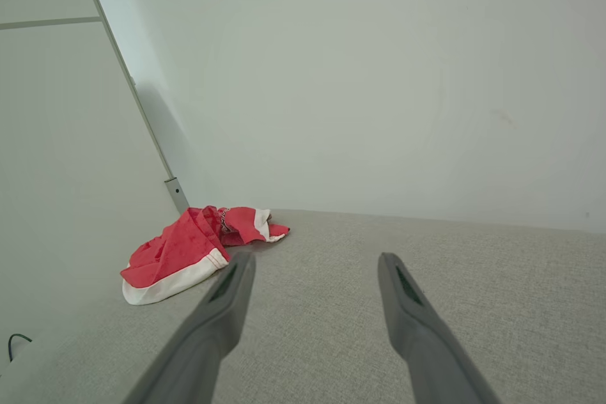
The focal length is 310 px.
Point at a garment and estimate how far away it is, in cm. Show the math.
Location: (180, 258)
Endpoints: (123, 283), (260, 209)
Size in the image = √((260 − 123)² + (283 − 209)²) = 156 px
Actual size ≈ 20.8 cm
Distance from the camera = focal length × actual size / size in the image = 310 × 20.8 / 156 = 41.3 cm
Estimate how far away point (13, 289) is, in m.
0.760
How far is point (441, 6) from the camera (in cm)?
50.2
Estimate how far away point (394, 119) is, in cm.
63.8
